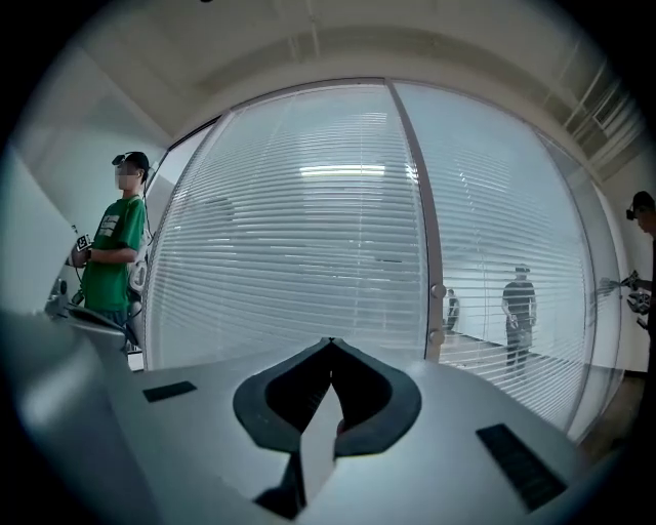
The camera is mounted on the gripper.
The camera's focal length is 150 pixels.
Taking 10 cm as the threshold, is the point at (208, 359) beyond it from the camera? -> yes
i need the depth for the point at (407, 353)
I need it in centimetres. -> approximately 27.0 cm
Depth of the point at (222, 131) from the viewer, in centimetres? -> approximately 62.9 cm
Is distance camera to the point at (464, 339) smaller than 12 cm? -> no
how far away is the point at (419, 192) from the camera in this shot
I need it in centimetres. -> approximately 34.1 cm
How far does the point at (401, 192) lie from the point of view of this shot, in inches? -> approximately 13.9 in
